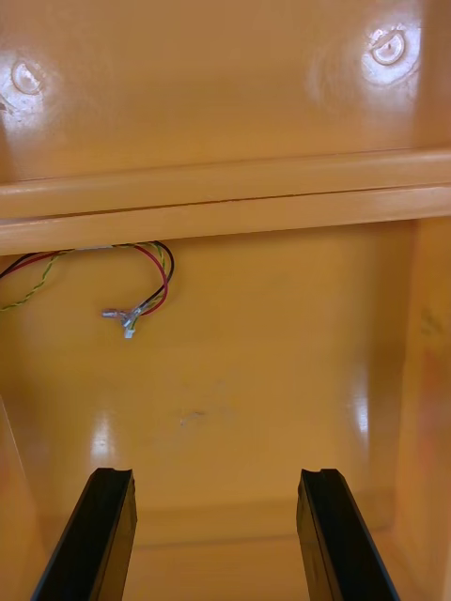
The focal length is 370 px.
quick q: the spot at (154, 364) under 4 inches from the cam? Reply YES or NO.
NO.
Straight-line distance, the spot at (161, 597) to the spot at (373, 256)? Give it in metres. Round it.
0.30 metres.
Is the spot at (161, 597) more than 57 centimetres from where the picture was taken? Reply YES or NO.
NO.
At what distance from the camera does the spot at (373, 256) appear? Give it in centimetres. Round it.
25 centimetres.
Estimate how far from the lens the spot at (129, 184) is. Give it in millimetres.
169 millimetres.
